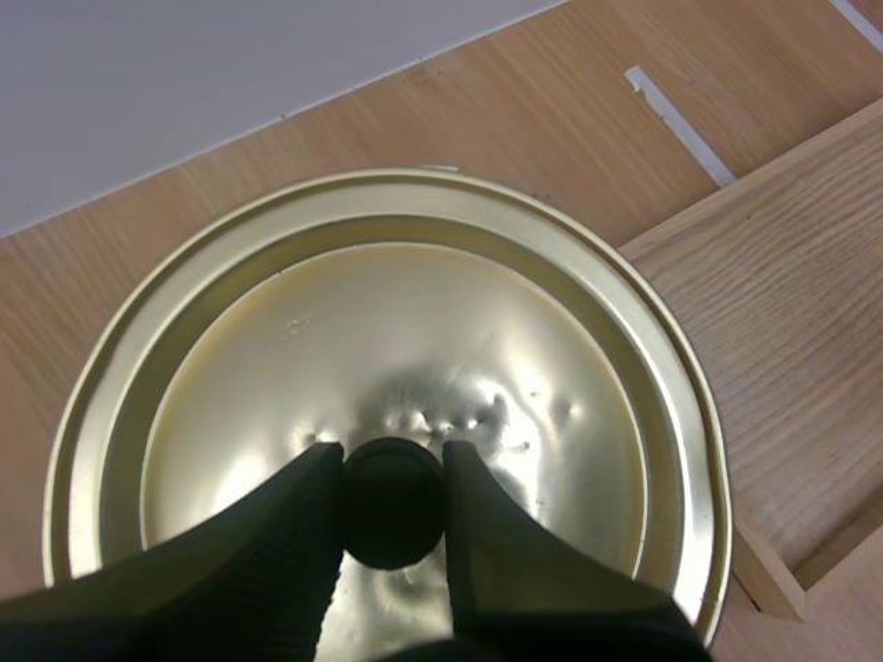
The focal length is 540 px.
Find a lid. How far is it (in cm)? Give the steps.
Position in the image: (431, 309)
Edge pixels: (90, 362), (718, 420)
Apparent size = √((718 - 90)² + (420 - 362)²) = 631 px
Real size ≈ 16.4 cm
Depth = focal length × real size / apparent size = 540 × 16.4 / 631 = 14.0 cm
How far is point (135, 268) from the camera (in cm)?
23.9
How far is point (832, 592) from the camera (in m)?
0.205
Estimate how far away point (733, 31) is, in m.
0.327
